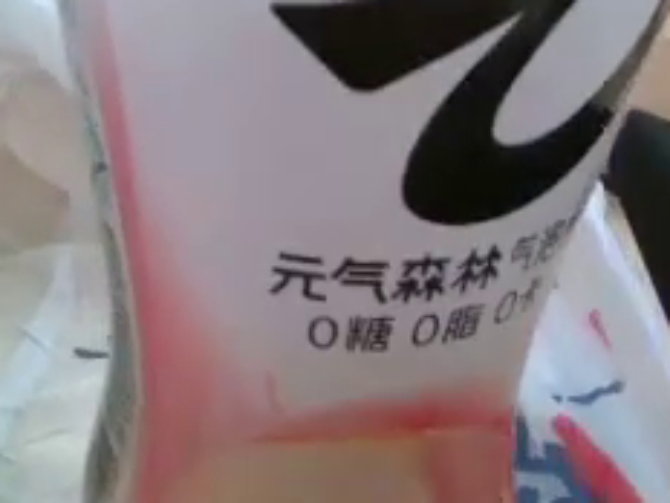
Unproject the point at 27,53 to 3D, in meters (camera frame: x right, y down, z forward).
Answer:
(-0.080, -0.051, 0.234)

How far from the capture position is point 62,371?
0.732ft

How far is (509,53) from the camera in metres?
0.08

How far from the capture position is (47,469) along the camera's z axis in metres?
0.20

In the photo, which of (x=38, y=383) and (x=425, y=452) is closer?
(x=425, y=452)

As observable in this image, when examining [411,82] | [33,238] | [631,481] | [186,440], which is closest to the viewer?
[411,82]

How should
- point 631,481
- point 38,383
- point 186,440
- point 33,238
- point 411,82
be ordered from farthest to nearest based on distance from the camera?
point 33,238 > point 38,383 > point 631,481 > point 186,440 > point 411,82

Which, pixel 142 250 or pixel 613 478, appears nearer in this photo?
pixel 142 250

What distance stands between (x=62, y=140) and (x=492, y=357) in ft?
0.59

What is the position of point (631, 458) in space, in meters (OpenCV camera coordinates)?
(0.048, 0.034, 0.169)

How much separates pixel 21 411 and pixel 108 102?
147 mm

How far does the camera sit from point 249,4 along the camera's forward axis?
0.07 meters

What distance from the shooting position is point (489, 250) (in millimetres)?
92

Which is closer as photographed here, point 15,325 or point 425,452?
point 425,452

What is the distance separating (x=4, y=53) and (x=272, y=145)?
6.97 inches

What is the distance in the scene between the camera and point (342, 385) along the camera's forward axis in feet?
0.34

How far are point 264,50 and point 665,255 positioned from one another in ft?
0.22

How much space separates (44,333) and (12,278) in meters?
0.02

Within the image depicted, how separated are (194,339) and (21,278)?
0.531ft

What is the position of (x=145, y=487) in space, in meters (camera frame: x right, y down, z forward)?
(-0.024, 0.030, 0.120)

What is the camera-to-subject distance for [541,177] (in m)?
0.09

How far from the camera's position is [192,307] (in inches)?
3.72

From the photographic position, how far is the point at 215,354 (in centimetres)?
9.9
